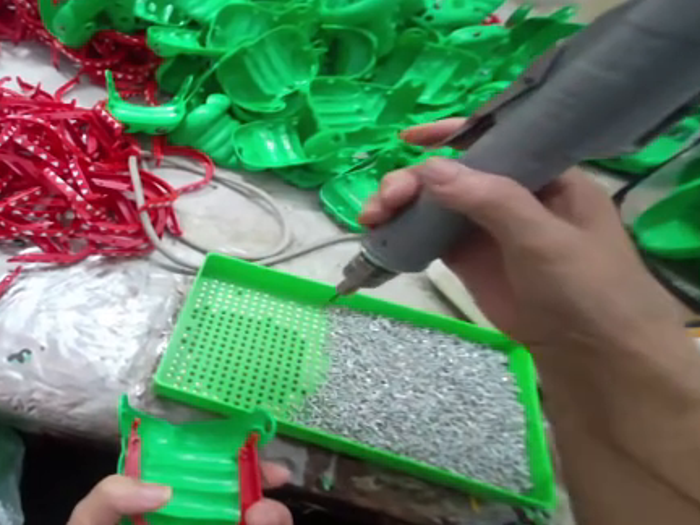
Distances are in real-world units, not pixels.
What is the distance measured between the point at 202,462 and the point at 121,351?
109 mm

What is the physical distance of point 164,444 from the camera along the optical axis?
0.31m

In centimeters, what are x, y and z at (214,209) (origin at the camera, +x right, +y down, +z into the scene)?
(-11.7, -6.8, 49.7)

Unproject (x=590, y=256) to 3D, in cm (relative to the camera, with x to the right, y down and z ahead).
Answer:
(7.9, -0.4, 25.1)

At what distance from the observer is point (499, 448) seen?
16.61 inches

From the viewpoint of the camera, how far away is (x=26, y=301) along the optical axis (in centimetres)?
33.9

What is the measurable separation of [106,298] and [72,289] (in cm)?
3.0

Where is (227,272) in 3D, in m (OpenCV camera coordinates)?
(-0.087, 0.011, 0.413)

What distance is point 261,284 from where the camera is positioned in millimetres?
430

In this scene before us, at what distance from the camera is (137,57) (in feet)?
1.87

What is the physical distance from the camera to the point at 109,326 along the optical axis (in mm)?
361

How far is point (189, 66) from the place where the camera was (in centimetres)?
57.5

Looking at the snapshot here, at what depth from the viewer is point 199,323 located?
1.285 ft

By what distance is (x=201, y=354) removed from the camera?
0.37 m
